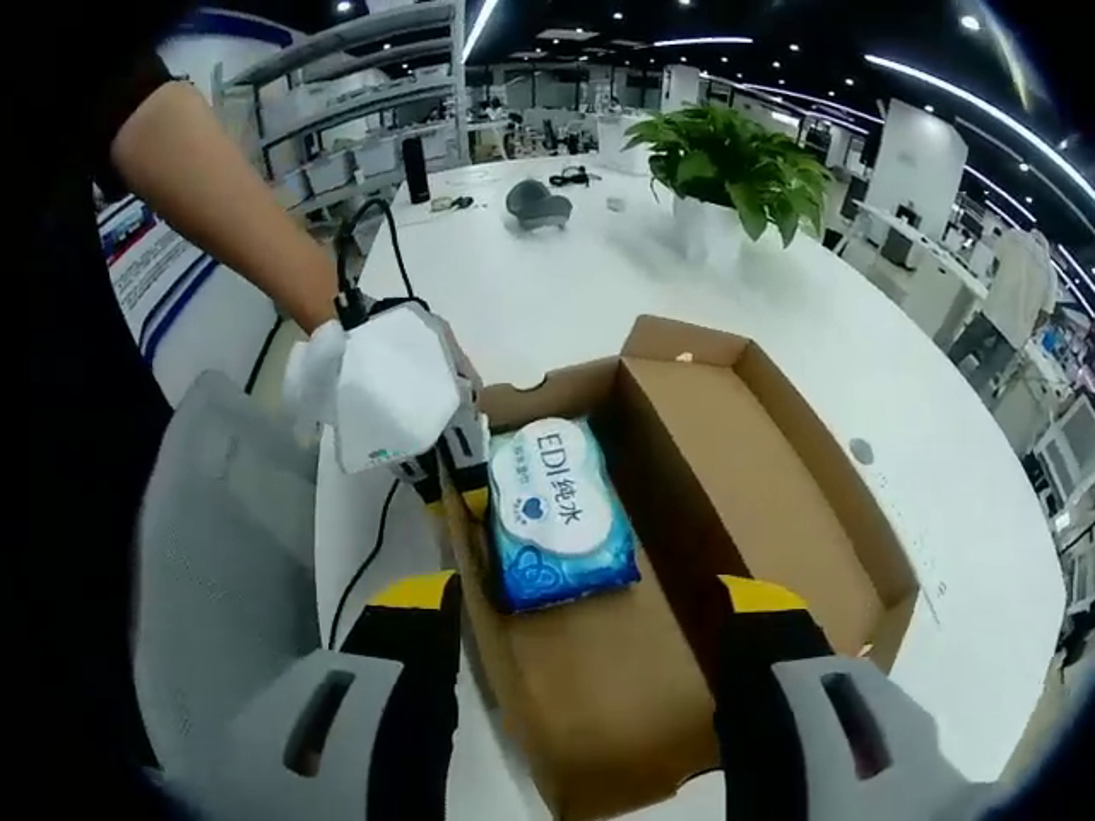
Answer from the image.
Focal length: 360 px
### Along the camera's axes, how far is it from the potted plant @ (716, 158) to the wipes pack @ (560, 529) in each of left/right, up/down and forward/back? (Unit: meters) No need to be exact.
left by 0.23, down by 0.47, back by 0.20

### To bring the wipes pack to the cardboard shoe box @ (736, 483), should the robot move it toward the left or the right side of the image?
right

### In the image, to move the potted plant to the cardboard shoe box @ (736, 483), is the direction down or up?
down

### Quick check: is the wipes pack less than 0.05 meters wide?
no

